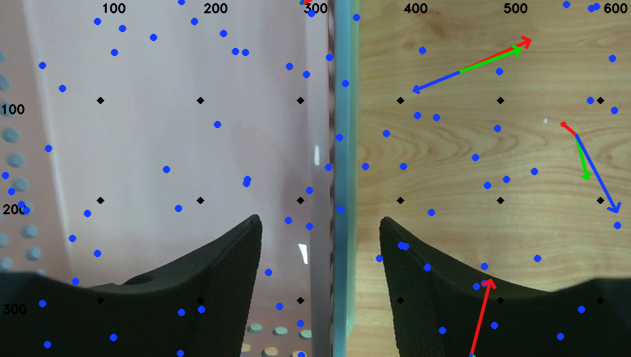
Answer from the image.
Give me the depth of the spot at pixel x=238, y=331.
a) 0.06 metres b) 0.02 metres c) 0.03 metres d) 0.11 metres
d) 0.11 metres
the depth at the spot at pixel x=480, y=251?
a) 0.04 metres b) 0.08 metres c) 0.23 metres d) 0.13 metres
c) 0.23 metres
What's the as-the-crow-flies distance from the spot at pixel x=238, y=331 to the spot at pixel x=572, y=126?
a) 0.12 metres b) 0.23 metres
b) 0.23 metres
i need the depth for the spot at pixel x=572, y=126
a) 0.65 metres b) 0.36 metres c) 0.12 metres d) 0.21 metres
d) 0.21 metres
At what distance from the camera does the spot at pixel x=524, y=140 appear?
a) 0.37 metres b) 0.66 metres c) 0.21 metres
c) 0.21 metres
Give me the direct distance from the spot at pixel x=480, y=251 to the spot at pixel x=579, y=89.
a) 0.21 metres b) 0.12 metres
b) 0.12 metres
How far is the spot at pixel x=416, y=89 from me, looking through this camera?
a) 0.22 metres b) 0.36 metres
a) 0.22 metres
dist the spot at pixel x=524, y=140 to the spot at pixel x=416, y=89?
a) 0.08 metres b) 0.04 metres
a) 0.08 metres
